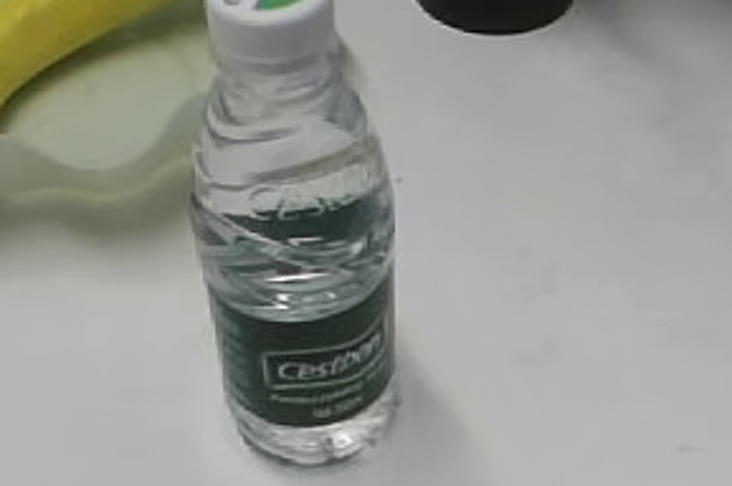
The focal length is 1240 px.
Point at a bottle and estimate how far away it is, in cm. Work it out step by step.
Location: (290, 175)
Opposite edges: (193, 211), (390, 206)
Size in the image = √((390 - 193)² + (211 - 206)²) = 197 px
Actual size ≈ 5.4 cm
Distance from the camera = focal length · actual size / size in the image = 1240 · 5.4 / 197 = 34.0 cm
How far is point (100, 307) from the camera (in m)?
0.462
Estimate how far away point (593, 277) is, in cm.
47.2
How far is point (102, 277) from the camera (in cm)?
47.2
